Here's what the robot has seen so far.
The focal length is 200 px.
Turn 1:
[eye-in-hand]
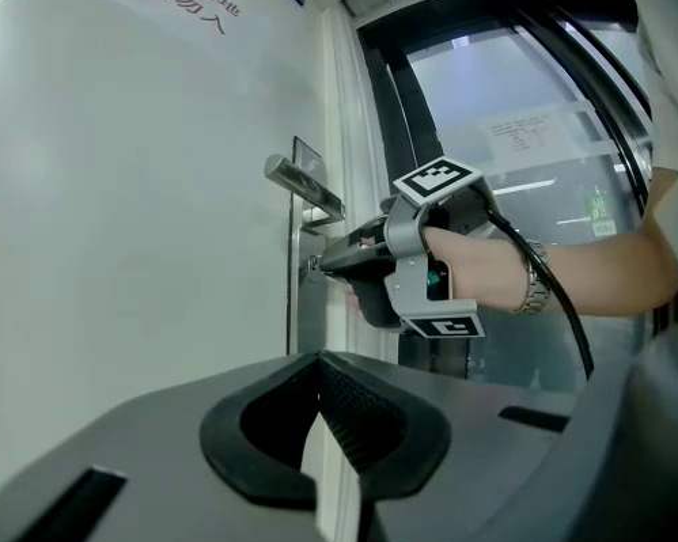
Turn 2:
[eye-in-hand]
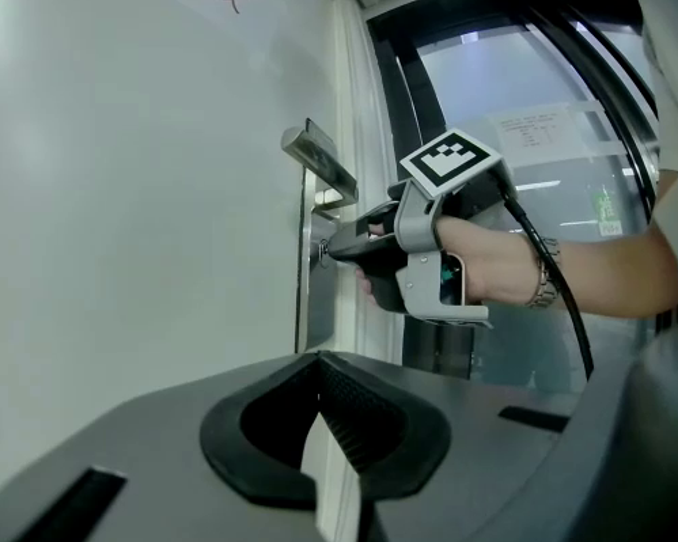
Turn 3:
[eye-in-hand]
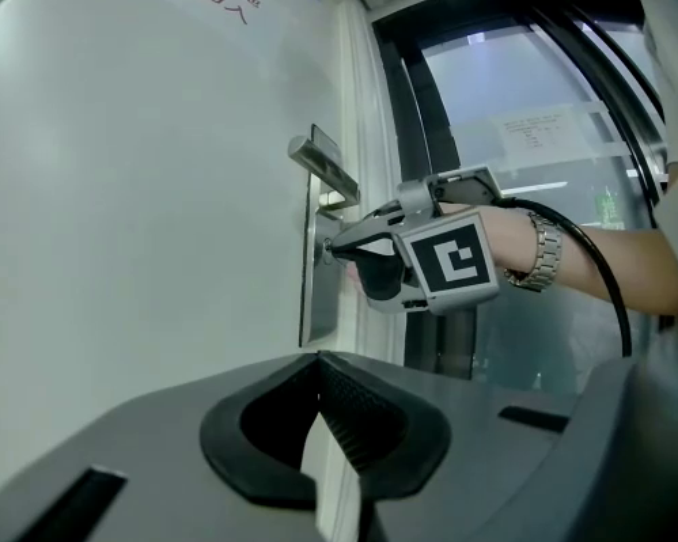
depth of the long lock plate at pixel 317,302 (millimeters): 265
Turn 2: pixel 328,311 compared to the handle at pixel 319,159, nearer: handle at pixel 319,159
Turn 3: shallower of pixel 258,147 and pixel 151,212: pixel 151,212
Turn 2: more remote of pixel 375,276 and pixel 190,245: pixel 375,276
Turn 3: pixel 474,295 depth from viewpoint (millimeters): 132
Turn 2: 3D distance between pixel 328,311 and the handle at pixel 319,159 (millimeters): 185
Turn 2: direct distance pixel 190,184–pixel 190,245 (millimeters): 50
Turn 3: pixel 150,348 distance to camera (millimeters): 113
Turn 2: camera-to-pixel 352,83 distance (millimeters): 348
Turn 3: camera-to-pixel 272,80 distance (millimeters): 206
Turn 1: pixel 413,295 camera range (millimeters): 142
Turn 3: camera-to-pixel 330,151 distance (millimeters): 307
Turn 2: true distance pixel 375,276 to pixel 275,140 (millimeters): 194
